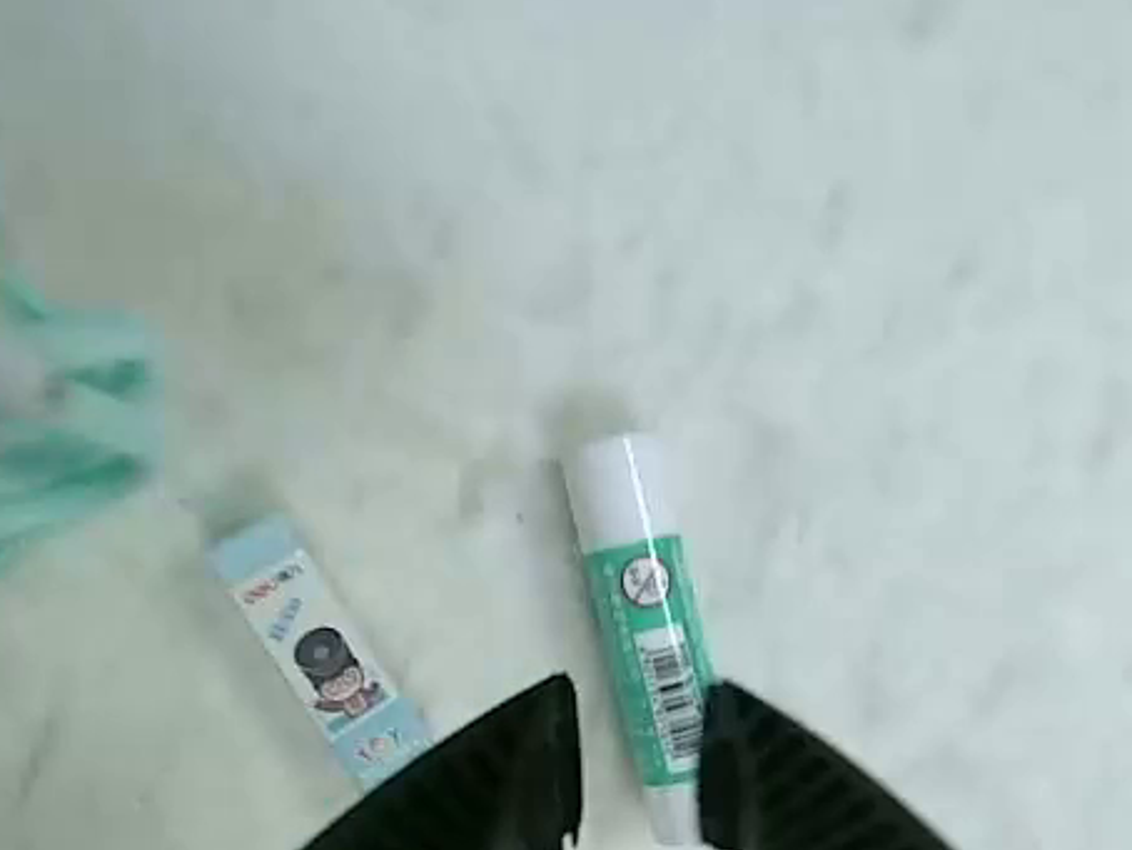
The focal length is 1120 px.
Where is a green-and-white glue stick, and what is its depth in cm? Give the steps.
Location: (644, 629)
Opposite edges: (605, 650), (702, 627)
Span in the image = √((702 − 605)² + (650 − 627)²) = 100 px
True span ≈ 2.1 cm
Depth = focal length × true span / span in the image = 1120 × 2.1 / 100 = 23.5 cm
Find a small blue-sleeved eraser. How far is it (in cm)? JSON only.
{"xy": [322, 656], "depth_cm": 22.7}
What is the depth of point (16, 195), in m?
0.23
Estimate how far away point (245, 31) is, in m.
0.24
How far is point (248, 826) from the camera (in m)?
0.23
